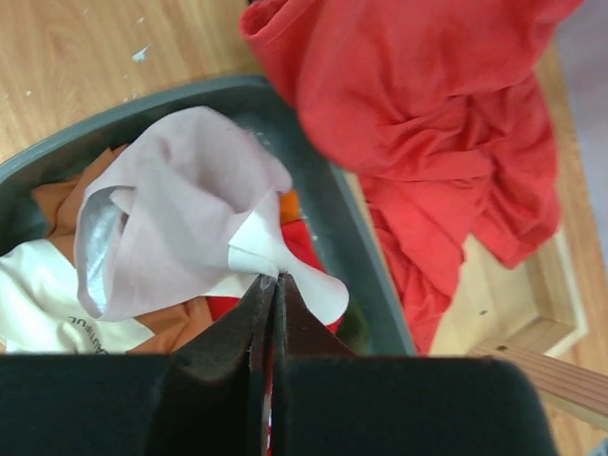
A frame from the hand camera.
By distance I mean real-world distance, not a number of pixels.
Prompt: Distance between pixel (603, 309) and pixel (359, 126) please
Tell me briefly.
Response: About 47.6 centimetres.

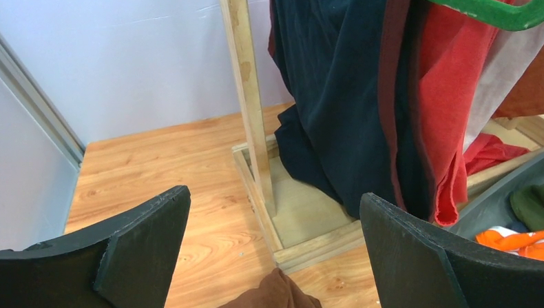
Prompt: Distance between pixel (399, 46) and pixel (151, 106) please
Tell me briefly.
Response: About 54.9 centimetres.

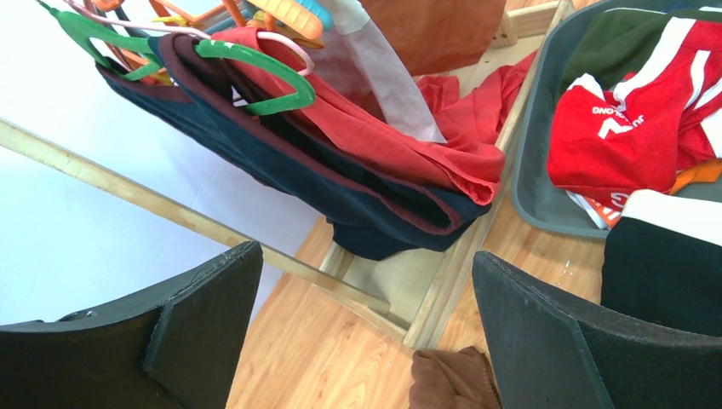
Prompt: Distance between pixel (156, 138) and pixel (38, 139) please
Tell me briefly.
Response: About 31.2 centimetres.

